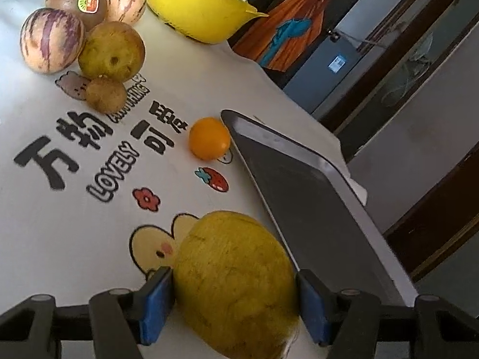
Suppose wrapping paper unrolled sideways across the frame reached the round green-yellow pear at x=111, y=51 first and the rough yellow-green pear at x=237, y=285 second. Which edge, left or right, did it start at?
left
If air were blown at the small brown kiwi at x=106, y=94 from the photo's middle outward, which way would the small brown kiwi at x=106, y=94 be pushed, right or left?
left
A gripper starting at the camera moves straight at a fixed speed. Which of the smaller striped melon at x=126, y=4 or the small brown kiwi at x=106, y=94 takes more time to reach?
the smaller striped melon
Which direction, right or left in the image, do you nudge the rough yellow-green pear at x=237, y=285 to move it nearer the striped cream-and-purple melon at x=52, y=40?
left
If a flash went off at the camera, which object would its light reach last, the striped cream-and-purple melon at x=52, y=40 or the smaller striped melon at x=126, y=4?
the smaller striped melon
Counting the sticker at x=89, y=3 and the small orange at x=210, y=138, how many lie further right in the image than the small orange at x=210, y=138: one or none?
none
